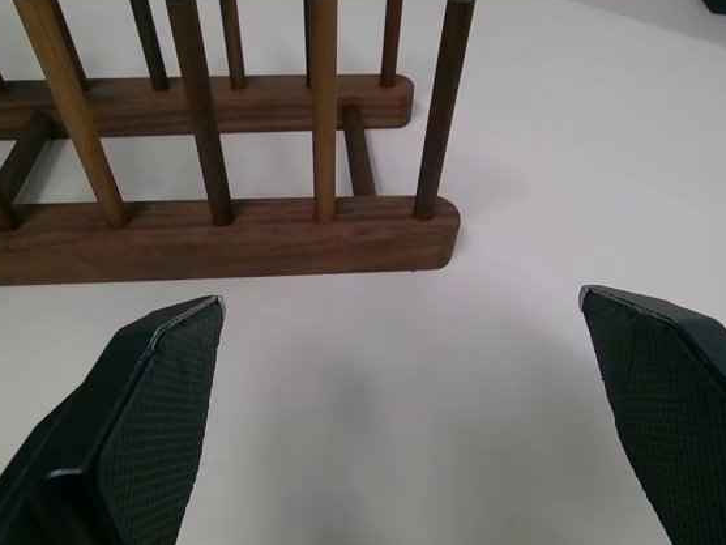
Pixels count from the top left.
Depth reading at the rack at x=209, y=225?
The camera is 18.7 cm from the rack at x=209, y=225.

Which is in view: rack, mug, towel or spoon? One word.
Rack

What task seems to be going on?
Unclear, perhaps approaching a wooden rack

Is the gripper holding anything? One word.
No

